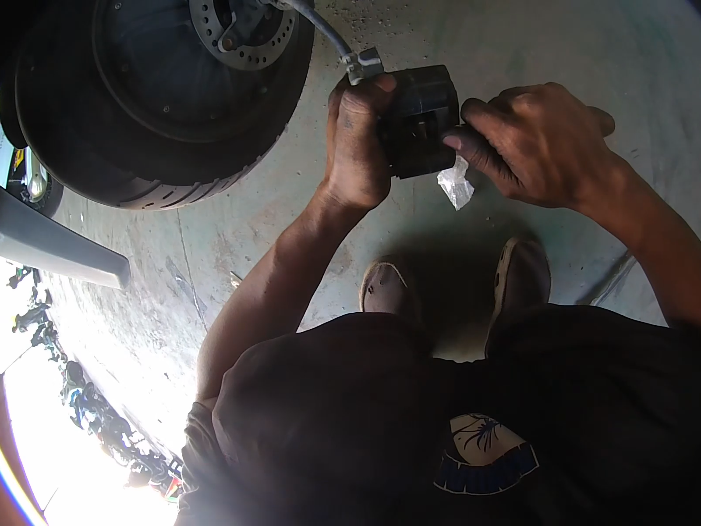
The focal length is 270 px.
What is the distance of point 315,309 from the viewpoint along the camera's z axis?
1.849 feet

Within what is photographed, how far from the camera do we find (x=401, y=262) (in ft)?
1.472

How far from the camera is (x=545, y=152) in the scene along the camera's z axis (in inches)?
4.63

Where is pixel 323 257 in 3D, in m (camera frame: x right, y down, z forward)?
(-0.022, -0.005, 0.223)

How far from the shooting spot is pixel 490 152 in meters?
0.148

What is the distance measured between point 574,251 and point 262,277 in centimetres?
49.6

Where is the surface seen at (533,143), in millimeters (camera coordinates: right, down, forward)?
(102, -70, 117)

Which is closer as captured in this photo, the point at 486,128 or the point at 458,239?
the point at 486,128

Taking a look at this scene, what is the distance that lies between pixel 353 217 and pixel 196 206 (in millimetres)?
528

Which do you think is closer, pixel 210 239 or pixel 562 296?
pixel 562 296

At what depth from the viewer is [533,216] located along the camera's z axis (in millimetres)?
372

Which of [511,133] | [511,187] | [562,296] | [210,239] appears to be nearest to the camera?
[511,133]

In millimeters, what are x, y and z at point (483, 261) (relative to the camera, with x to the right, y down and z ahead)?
(227, -4, 425)

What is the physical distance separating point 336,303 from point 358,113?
45.4 centimetres

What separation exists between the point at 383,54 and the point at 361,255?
1.200 ft

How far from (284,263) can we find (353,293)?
339 mm

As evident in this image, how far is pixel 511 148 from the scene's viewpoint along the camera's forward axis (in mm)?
126

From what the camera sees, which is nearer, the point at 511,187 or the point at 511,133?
the point at 511,133

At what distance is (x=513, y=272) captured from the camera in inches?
14.78

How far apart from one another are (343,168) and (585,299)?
51.1 centimetres

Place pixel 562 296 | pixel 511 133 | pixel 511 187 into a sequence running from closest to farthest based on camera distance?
pixel 511 133
pixel 511 187
pixel 562 296

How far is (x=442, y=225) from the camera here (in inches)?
17.09

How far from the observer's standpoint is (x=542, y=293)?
36.6cm
